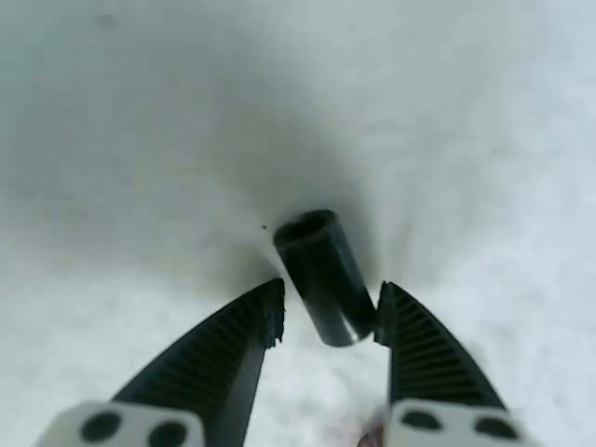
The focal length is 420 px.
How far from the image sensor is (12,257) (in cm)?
11.5

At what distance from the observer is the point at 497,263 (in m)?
0.151

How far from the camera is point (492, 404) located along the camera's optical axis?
83 millimetres

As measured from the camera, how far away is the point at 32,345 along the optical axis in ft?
0.409

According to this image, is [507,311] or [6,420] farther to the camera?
[507,311]

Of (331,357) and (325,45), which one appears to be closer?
(325,45)

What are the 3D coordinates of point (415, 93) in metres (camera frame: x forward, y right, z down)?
(0.126, 0.032, -0.039)

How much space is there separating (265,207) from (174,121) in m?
0.035

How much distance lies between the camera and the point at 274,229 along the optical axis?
130mm

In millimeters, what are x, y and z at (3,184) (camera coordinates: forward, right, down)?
(109, -79, -10)

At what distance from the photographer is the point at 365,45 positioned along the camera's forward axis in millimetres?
117

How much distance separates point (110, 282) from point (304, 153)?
0.069 metres

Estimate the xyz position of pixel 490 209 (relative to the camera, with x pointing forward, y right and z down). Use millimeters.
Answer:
(145, 62, -5)

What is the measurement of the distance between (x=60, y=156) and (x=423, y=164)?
0.341 ft

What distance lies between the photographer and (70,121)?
0.108 meters

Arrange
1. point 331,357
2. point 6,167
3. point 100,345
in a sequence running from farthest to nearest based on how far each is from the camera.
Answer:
1. point 331,357
2. point 100,345
3. point 6,167

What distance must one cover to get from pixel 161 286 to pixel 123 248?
0.053 feet

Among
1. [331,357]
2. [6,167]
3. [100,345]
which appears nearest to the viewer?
[6,167]

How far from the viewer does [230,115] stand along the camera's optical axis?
116 mm

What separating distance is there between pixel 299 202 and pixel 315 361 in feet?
0.198

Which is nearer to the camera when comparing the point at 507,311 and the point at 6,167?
the point at 6,167

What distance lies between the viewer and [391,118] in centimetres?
12.6

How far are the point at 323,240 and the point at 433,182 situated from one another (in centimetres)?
4.3
